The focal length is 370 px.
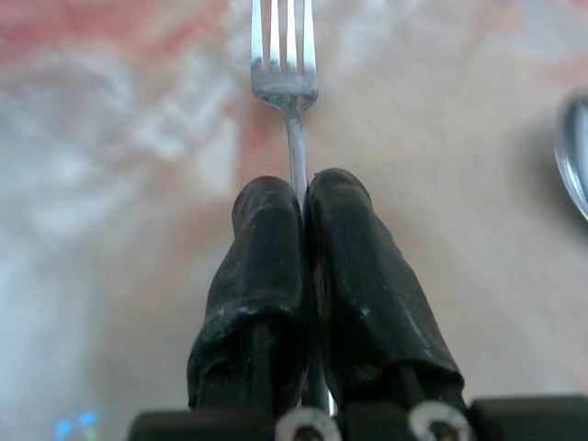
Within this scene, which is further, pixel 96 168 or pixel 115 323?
pixel 96 168

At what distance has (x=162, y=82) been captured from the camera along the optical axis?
173 millimetres

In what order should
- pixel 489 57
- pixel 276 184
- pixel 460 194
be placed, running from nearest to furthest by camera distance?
pixel 276 184 → pixel 460 194 → pixel 489 57

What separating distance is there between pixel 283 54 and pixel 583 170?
0.113m

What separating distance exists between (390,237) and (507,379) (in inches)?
2.04

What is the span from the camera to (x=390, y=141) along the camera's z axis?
14.2 centimetres

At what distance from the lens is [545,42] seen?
17.1cm

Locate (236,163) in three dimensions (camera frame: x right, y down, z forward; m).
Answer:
(-0.022, -0.021, 0.140)

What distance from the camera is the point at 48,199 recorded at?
139mm

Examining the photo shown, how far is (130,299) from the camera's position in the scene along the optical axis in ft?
0.375

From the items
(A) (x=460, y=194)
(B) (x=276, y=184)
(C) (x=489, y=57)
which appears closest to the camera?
(B) (x=276, y=184)

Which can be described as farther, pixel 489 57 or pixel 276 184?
pixel 489 57

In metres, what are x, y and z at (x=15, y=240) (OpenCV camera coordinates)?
(-0.098, 0.008, 0.130)

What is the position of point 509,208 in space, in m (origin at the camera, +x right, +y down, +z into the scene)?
(0.073, -0.003, 0.125)

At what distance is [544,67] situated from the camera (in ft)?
0.530

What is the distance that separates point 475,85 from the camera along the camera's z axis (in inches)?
6.23

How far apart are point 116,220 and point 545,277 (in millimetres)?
141

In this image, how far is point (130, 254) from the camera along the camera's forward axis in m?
0.123

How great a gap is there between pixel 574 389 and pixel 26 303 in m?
0.158

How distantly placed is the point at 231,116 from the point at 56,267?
0.085 meters

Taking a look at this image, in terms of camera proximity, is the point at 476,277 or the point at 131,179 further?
the point at 131,179

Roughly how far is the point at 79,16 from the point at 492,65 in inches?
8.55

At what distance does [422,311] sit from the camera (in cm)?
6.6
